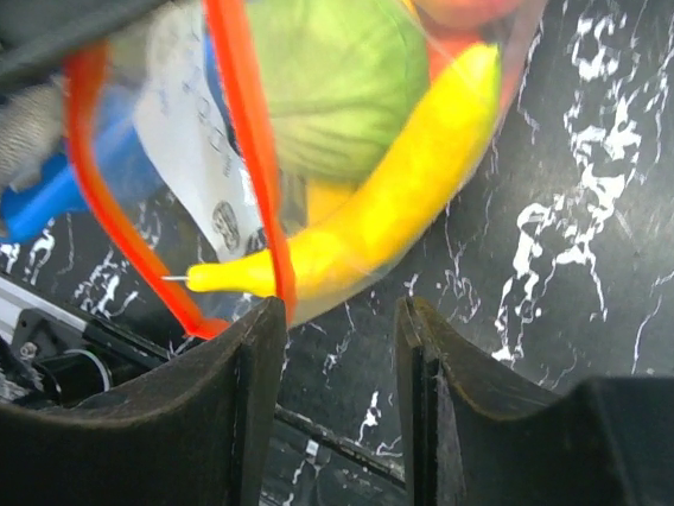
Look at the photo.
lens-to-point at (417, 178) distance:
221 millimetres
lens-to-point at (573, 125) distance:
341 millimetres
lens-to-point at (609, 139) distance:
333 millimetres
